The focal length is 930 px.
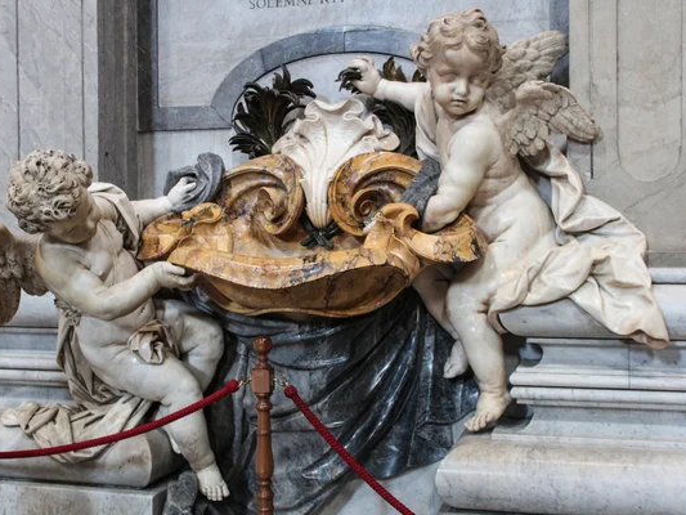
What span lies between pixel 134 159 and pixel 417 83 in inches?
54.3

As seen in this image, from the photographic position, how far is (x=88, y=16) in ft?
13.0

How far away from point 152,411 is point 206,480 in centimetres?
32

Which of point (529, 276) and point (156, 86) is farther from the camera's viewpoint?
point (156, 86)

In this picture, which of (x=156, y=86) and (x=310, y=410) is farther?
(x=156, y=86)

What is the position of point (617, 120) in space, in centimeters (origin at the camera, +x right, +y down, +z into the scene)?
(97, -49, 330)

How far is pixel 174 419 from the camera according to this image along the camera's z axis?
304 cm

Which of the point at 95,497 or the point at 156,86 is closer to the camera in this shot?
the point at 95,497

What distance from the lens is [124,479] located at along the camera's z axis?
330 centimetres

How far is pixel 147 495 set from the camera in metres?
3.28

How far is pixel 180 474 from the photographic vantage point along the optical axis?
3.39 m

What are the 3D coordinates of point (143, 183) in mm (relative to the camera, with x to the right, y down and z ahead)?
(-909, -337, 4216)

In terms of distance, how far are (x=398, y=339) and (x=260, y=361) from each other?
704 millimetres

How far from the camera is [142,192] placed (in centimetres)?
421

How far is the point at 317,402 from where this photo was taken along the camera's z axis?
342 cm

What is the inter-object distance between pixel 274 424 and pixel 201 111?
1498 millimetres

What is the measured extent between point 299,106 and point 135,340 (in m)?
1.23

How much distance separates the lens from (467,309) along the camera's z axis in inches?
126

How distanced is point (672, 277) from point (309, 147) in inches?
57.4

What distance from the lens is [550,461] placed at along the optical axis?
2954 mm

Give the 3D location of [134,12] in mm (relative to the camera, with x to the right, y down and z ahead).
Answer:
(-947, -1113, 4200)
